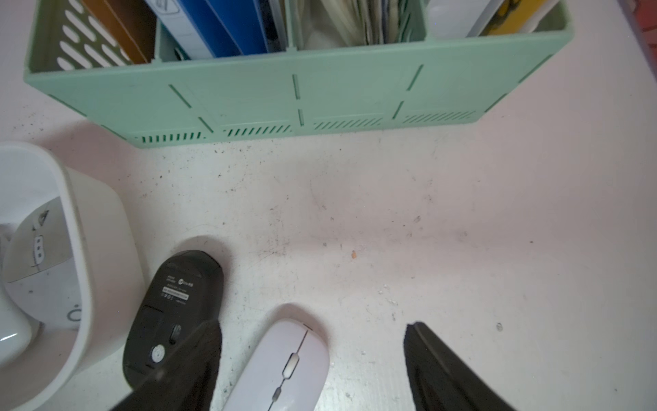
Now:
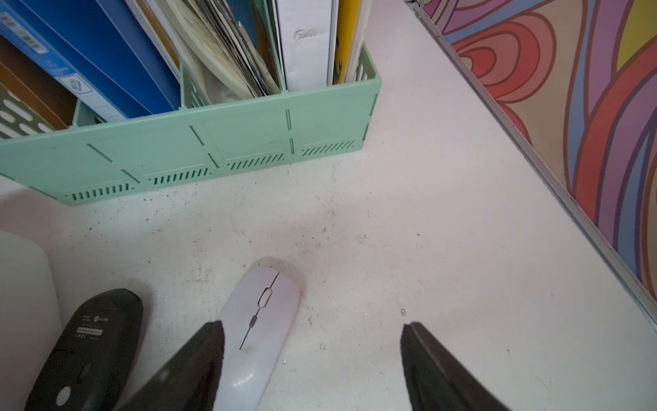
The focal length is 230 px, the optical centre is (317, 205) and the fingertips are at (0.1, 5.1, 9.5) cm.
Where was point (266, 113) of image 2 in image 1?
[391, 67]
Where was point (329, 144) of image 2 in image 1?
[442, 112]
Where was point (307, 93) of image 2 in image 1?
[460, 44]
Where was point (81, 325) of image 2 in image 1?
[167, 285]
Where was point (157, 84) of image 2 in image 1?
[257, 11]
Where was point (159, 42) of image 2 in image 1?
out of view
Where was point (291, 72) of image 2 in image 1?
[436, 7]
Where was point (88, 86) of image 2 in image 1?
[176, 5]
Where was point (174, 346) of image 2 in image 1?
[251, 315]
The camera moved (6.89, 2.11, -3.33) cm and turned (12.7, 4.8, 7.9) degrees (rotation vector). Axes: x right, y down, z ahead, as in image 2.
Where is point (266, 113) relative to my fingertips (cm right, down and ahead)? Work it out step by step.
Same point in image 1: (391, 67)
Lens distortion: small
With the camera's turn undone = (391, 67) rotated by (-12.7, -4.8, -7.9) degrees = (350, 125)
Shift in x = 350 − 266 = 84 px
Pixels from centre = 350 − 317 = 33 px
Depth = (focal length × move right − pixels from centre × move ahead) ÷ shift = (230 × 6.89 − 33 × (-3.33)) ÷ 84 = (1584.7 − (-109.89)) ÷ 84 = 1694.59 ÷ 84 = 20.2 cm
Right of the camera ≈ -4.5 cm
Down from the camera ≈ -7.5 cm
From the fingertips = (right, down, depth) − fingertips = (-4.5, -7.5, 20.2) − (0.1, 5.1, 9.5) = (-4.6, -12.6, 10.7) cm
Between the fingers? no
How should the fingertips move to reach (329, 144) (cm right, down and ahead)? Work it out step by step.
Same point in image 1: (442, 112)
Lens distortion: small
With the camera's turn undone = (442, 112) rotated by (-12.7, -4.8, -7.9) degrees = (402, 156)
Shift in x = 402 − 329 = 73 px
Pixels from centre = 402 − 317 = 85 px
Depth = (focal length × move right − pixels from centre × move ahead) ÷ shift = (230 × 6.89 − 85 × (-3.33)) ÷ 73 = (1584.7 − (-283.05)) ÷ 73 = 1867.75 ÷ 73 = 25.6 cm
Right of the camera ≈ 1.4 cm
Down from the camera ≈ -6.3 cm
From the fingertips = (right, down, depth) − fingertips = (1.4, -6.3, 25.6) − (0.1, 5.1, 9.5) = (1.3, -11.4, 16.1) cm
Between the fingers? no
